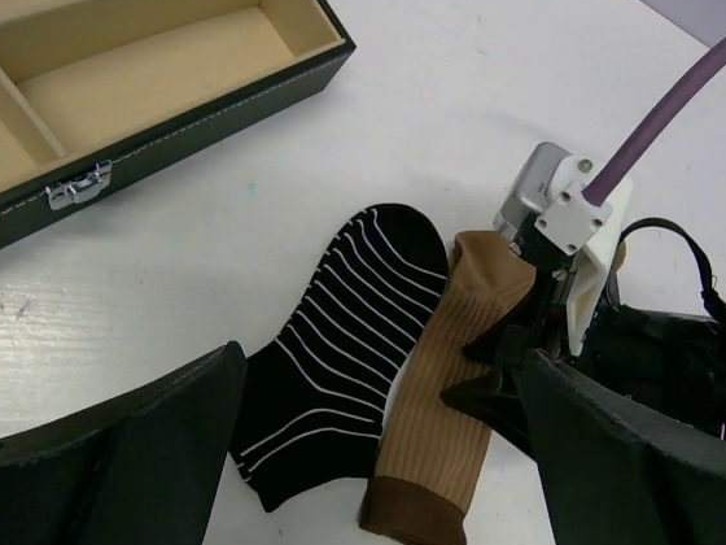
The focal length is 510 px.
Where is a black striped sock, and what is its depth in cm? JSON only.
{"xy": [309, 427], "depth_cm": 28.0}
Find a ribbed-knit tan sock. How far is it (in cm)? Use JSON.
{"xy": [433, 447], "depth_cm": 31.6}
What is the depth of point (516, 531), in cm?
35.1
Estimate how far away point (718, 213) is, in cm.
60.0
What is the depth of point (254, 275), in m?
0.284
